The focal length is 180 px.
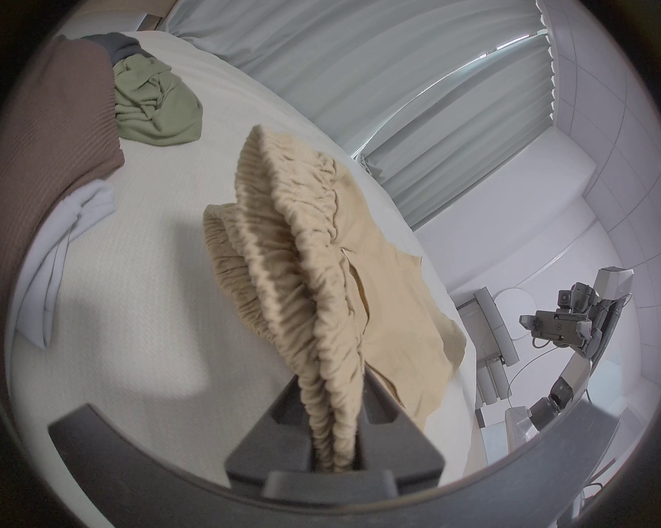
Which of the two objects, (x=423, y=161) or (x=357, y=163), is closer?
(x=357, y=163)

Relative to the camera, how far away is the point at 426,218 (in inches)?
77.30

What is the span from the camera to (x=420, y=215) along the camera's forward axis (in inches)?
74.93

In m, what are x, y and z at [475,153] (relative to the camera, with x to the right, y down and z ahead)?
(1.418, -1.078, 1.253)

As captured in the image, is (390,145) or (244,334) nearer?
(244,334)

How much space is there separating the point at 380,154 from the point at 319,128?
20.38 inches

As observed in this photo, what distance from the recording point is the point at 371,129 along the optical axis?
40.25 inches

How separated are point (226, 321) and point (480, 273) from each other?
8.703 ft

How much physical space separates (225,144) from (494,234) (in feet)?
7.756

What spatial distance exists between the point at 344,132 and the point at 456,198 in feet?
5.211

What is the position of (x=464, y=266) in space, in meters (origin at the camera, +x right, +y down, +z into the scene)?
(1.513, 0.032, 1.725)

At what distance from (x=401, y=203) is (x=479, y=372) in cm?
218.8

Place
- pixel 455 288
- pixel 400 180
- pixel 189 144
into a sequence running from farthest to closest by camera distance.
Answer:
pixel 455 288
pixel 400 180
pixel 189 144

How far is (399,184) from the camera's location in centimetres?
152.7

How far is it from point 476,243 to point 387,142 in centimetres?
147.1

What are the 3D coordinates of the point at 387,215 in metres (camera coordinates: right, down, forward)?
(0.215, -0.185, 0.646)

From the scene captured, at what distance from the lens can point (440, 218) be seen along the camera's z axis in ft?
6.214

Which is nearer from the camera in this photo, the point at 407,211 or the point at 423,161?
the point at 423,161

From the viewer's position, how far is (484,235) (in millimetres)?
1584

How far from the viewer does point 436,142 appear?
1.144 meters

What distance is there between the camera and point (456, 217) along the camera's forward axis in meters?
1.775

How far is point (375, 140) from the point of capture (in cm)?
110.7

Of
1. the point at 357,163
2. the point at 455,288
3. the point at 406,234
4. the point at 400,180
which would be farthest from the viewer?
the point at 455,288
